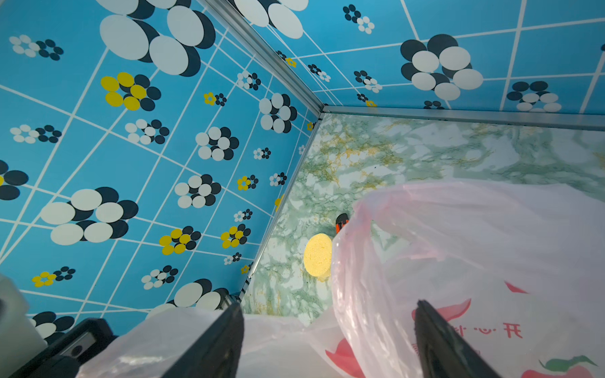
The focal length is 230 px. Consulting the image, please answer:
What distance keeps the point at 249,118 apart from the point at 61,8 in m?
0.40

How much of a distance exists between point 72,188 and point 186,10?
453 mm

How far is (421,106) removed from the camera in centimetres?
56.4

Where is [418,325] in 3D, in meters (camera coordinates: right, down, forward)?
(0.042, 0.046, 0.078)

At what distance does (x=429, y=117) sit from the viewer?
1.771ft

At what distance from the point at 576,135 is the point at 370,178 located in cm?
38.4

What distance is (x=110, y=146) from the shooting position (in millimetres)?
558

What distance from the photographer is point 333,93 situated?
737 mm

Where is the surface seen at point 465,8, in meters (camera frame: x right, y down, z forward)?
(0.250, -0.260, 0.314)

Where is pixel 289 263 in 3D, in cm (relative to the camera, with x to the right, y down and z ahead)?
(-3.2, 20.8, 68.5)

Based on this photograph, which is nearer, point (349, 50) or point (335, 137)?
point (349, 50)

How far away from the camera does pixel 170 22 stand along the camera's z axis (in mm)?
560

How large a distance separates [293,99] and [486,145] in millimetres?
601

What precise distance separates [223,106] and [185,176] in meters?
0.21

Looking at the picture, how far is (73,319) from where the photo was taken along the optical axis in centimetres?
60.3

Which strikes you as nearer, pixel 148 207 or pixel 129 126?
pixel 129 126

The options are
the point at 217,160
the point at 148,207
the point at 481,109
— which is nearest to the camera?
the point at 481,109

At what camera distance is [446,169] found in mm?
458

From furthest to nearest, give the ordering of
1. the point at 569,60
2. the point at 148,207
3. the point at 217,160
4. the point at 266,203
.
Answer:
the point at 266,203 > the point at 217,160 > the point at 148,207 > the point at 569,60

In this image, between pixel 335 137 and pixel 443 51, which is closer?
pixel 443 51

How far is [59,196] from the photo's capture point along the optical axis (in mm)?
533

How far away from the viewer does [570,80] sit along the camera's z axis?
0.31 meters

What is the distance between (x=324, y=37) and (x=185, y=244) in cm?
65.8
